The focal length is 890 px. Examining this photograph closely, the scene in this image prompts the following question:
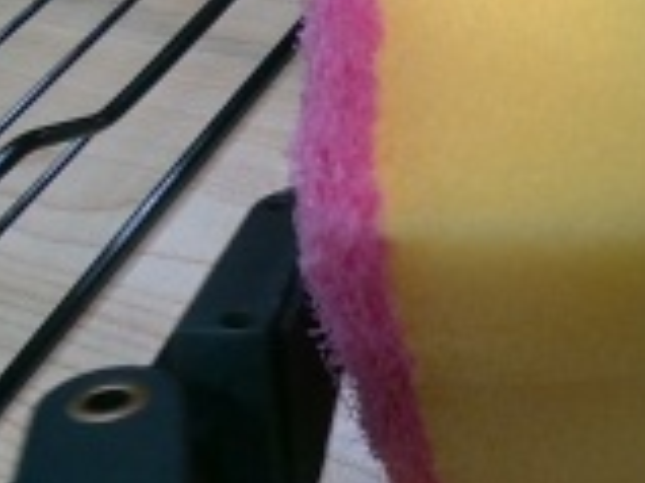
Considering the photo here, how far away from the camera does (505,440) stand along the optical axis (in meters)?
0.080

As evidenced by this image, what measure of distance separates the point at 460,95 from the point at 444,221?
0.011 metres

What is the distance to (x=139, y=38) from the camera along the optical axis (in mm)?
245

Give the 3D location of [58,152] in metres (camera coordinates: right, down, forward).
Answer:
(-0.062, -0.022, 0.224)

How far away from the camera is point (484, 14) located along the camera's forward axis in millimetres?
67

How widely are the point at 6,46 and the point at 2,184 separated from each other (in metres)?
0.053

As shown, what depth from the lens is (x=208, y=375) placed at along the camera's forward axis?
77 mm

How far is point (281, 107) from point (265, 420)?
149 mm

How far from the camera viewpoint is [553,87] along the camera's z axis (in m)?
0.061

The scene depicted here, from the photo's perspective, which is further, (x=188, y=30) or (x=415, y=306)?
(x=188, y=30)

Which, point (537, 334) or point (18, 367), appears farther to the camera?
point (18, 367)

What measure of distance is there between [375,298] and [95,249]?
0.522 ft

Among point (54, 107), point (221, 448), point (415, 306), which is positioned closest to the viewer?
point (415, 306)

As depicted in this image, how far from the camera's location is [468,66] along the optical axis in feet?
0.209

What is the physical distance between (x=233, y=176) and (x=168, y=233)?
0.77 inches

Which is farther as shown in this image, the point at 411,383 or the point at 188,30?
the point at 188,30

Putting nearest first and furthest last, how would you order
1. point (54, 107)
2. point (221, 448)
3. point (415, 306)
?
point (415, 306)
point (221, 448)
point (54, 107)

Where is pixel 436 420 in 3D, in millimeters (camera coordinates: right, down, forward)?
(10, 16, 77)

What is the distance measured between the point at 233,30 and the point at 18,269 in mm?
83

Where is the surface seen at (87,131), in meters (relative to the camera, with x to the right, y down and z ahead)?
(-0.055, -0.026, 0.221)

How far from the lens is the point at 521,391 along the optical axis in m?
0.071

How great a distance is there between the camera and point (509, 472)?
0.283 ft

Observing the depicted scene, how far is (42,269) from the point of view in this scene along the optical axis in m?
0.203
